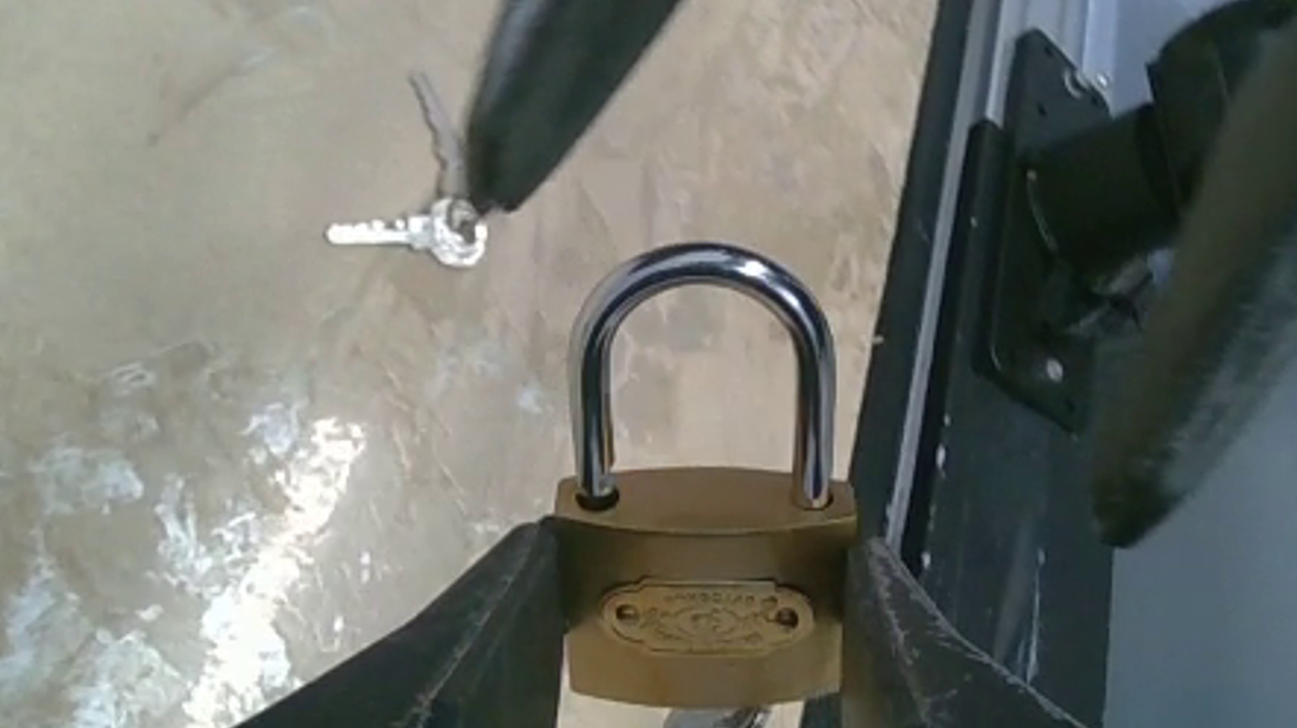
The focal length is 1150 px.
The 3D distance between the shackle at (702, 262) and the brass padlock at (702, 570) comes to 4 centimetres.
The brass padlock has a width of 3 centimetres.
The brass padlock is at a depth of 14 centimetres.
